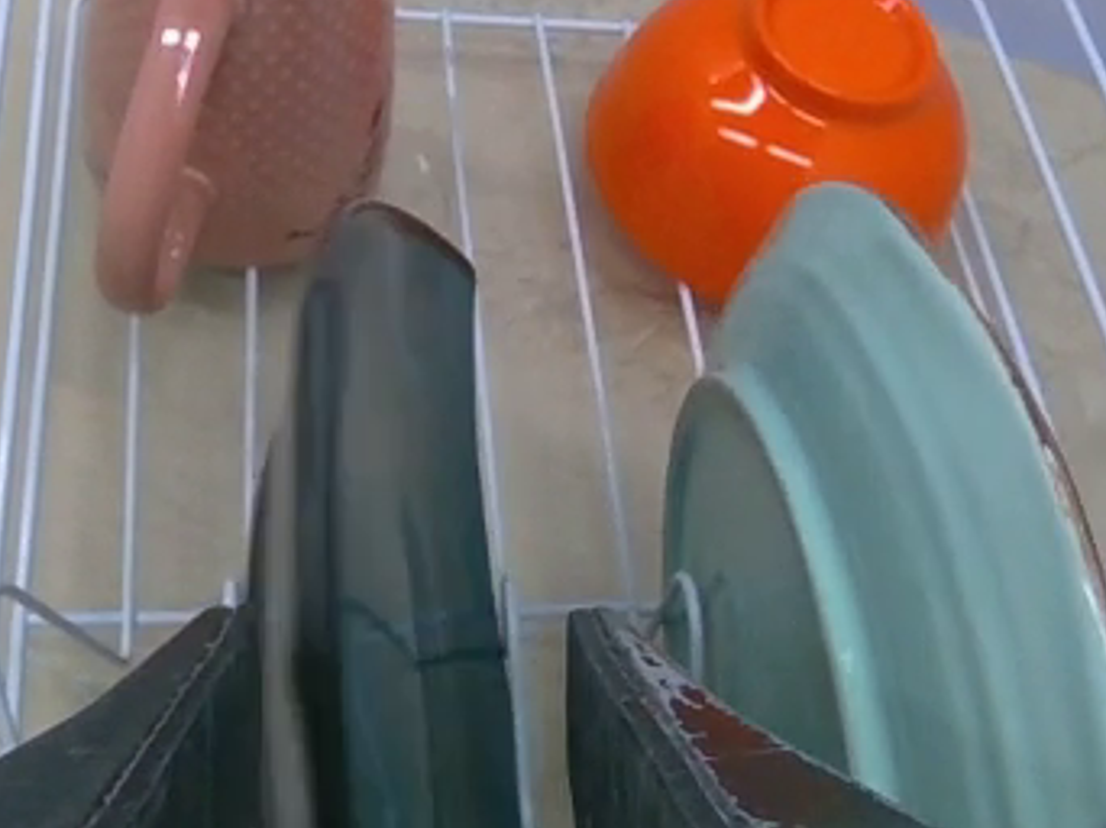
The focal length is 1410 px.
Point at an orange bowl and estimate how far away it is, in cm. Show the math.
Location: (771, 108)
Edge pixels: (594, 175), (948, 73)
Apparent size = √((948 - 594)² + (175 - 73)²) = 368 px
True size ≈ 9.8 cm
Depth = focal length · true size / apparent size = 1410 · 9.8 / 368 = 37.5 cm
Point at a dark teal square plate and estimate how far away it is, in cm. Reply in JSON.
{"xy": [396, 554], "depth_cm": 15.0}
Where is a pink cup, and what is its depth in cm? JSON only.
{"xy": [244, 17], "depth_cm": 30.0}
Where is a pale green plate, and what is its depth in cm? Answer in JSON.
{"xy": [894, 554], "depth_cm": 17.6}
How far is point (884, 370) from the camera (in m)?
0.187
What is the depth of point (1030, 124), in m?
0.474
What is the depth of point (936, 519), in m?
0.170
